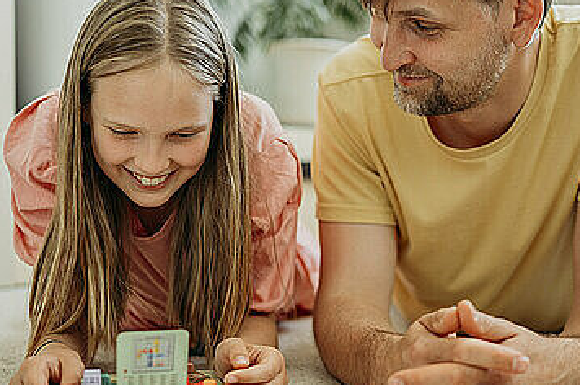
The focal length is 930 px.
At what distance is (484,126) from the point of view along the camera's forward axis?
114 centimetres

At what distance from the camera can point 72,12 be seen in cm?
201

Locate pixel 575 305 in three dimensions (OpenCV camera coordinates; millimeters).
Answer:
(321, 127, 1038)

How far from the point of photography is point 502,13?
103 centimetres

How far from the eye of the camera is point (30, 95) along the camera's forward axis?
203 cm

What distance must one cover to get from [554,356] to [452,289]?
400 mm

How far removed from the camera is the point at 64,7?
2.00m

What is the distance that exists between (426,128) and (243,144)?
23 cm

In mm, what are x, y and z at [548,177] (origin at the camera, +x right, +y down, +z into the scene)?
(314, -19, 1122)

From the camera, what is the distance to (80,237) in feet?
3.50

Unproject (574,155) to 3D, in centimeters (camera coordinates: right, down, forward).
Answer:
(34, -4, 110)

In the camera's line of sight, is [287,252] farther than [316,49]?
No

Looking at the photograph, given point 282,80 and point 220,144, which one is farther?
point 282,80

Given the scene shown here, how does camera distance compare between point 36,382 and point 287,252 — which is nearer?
point 36,382

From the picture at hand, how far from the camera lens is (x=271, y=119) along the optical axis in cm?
122

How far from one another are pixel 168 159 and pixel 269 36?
1725mm

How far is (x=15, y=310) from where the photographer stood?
1651mm

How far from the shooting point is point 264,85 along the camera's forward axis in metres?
2.68

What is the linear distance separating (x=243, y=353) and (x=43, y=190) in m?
0.37

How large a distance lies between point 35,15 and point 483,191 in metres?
1.22

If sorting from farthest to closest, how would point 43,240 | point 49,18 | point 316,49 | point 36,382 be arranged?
point 316,49
point 49,18
point 43,240
point 36,382

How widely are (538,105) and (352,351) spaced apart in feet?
1.25

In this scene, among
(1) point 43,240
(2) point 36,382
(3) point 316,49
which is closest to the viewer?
(2) point 36,382
